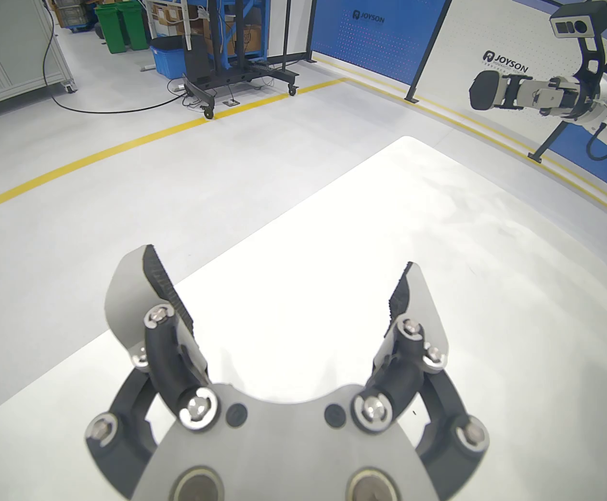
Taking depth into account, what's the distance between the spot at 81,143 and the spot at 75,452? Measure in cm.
200.2 centimetres

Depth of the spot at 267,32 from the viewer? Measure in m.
2.446 metres

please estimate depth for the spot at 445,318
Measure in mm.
334 millimetres

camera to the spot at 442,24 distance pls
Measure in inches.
84.3 inches

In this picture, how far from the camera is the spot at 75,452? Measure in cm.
16.7 centimetres

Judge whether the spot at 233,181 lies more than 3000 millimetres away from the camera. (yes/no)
no

